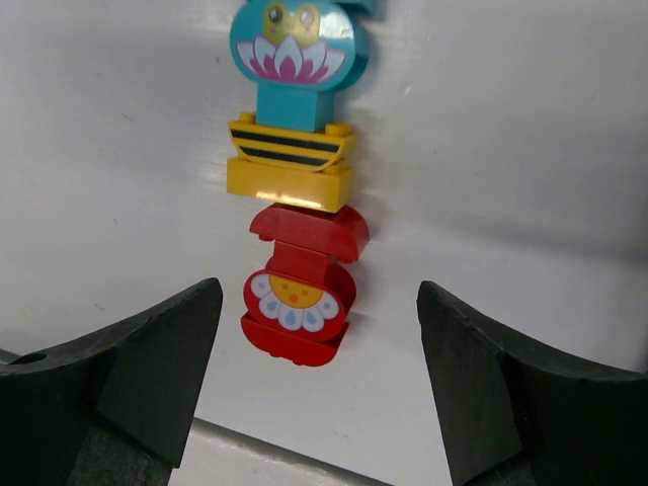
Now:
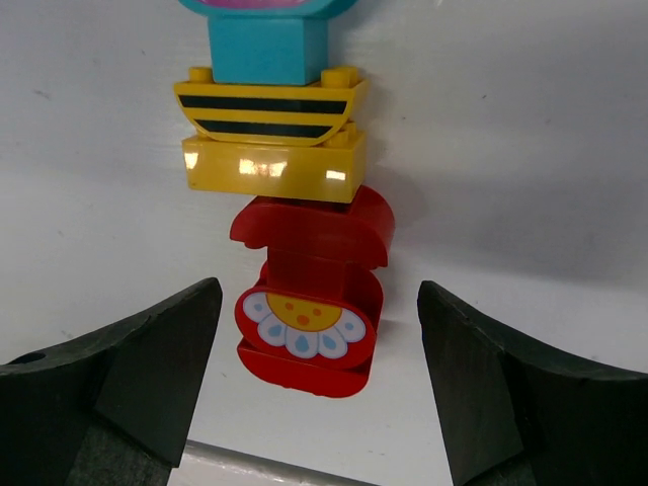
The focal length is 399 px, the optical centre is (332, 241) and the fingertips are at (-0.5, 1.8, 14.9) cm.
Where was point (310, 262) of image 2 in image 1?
[303, 253]
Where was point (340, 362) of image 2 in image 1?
[317, 335]
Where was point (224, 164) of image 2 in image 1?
[253, 178]
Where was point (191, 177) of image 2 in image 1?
[229, 185]
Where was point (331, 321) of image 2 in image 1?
[314, 300]
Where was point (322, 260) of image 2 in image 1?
[312, 253]
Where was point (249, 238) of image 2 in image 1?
[263, 232]
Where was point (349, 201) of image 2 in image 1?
[335, 212]
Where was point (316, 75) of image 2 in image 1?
[322, 126]
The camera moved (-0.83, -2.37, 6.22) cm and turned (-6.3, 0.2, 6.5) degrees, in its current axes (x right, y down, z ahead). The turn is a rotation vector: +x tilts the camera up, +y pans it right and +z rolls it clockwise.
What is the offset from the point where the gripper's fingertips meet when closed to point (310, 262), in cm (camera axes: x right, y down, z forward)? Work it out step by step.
In image 1: (303, 253)
Lens distortion: small
Without the rotation = (303, 253) rotated by (6.3, -0.2, -6.5) degrees = (301, 212)
Shift in y = 212 − 262 = -50 px
Pixels from centre = 212 − 241 = -29 px
Depth = (focal length × move down − pixels from centre × move ahead) / shift = (399 × (-2.37) − (-29) × 6.22) / (-50) = (-945.63 − (-180.38)) / (-50) = -765.25 / (-50) = 15.3 cm
Right of the camera = (x − centre x) × depth / focal length = (310 − 332) × 15.3 / 399 = -0.8 cm
Down from the camera = (y − centre y) × depth / focal length = (262 − 241) × 15.3 / 399 = 0.8 cm
Offset = (right, down, depth) − fingertips = (-0.8, 0.8, 15.3) − (-0.5, 1.8, 14.9) = (-0.3, -1.0, 0.4) cm
If I closed now, would that point be between the fingertips? maybe
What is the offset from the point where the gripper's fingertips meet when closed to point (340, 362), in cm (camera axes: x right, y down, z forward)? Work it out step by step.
In image 1: (317, 335)
Lens distortion: small
Without the rotation = (317, 335) rotated by (6.3, -0.2, -6.5) degrees = (324, 291)
Shift in y = 291 − 362 = -71 px
Pixels from centre = 291 − 241 = 50 px
Depth = (focal length × move down − pixels from centre × move ahead) / shift = (399 × (-2.37) − 50 × 6.22) / (-71) = (-945.63 − 311) / (-71) = -1256.63 / (-71) = 17.7 cm
Right of the camera = (x − centre x) × depth / focal length = (340 − 332) × 17.7 / 399 = 0.4 cm
Down from the camera = (y − centre y) × depth / focal length = (362 − 241) × 17.7 / 399 = 5.4 cm
Offset = (right, down, depth) − fingertips = (0.4, 5.4, 17.7) − (-0.5, 1.8, 14.9) = (0.9, 3.6, 2.8) cm
If I closed now, would that point be between the fingertips? no
